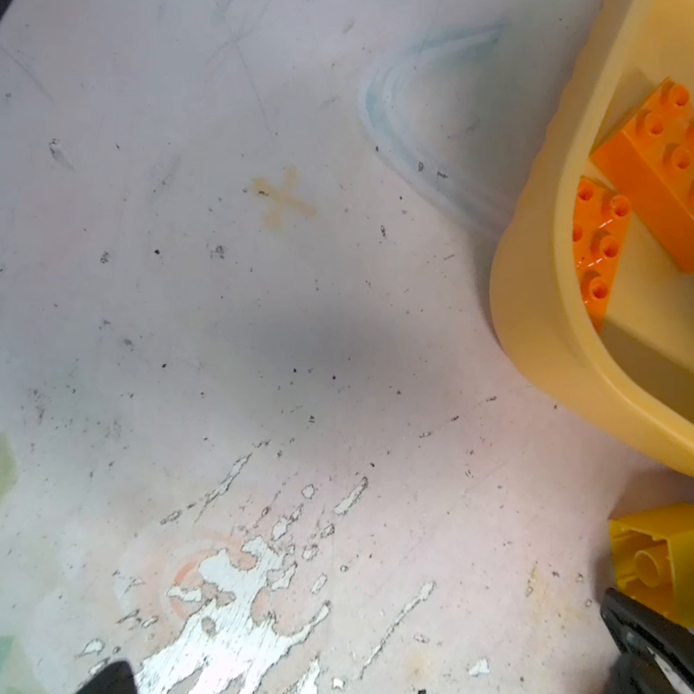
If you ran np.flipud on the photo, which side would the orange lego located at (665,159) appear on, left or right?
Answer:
right
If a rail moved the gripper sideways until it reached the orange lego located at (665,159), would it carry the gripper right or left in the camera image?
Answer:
right
